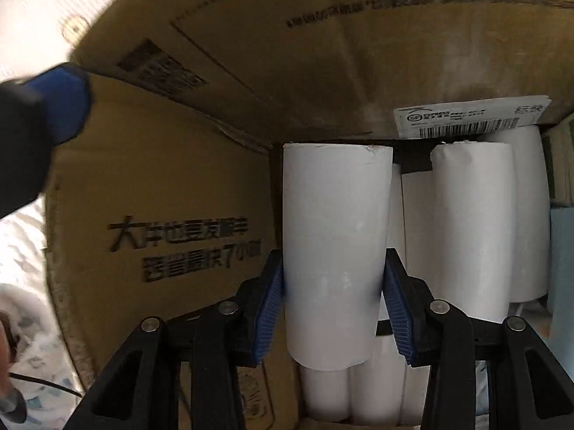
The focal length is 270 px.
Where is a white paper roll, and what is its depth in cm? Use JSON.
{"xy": [334, 187], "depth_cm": 8.8}
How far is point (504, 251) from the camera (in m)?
0.115
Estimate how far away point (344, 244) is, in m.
0.090
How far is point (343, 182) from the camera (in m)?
0.088
